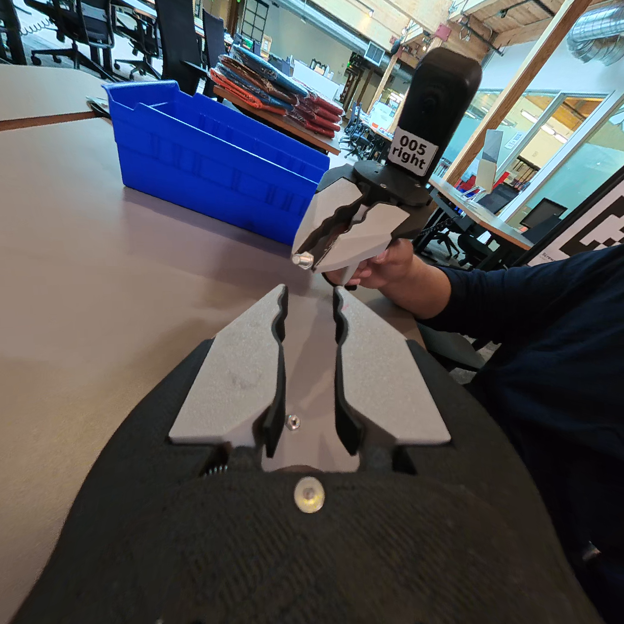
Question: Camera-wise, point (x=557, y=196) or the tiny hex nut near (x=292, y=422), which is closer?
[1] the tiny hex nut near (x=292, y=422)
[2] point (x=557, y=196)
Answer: [1] the tiny hex nut near (x=292, y=422)

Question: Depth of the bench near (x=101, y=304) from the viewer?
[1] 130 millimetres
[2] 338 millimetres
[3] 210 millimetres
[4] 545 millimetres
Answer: [3] 210 millimetres

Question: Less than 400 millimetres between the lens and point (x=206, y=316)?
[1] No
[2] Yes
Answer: [2] Yes

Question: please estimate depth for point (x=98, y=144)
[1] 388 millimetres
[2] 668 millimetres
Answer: [1] 388 millimetres

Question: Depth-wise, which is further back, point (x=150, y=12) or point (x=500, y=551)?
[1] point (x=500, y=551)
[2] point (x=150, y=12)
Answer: [2] point (x=150, y=12)

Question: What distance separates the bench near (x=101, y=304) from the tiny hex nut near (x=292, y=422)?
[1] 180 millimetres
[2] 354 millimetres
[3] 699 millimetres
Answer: [1] 180 millimetres

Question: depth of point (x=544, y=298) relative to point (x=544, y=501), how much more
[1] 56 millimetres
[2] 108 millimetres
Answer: [2] 108 millimetres

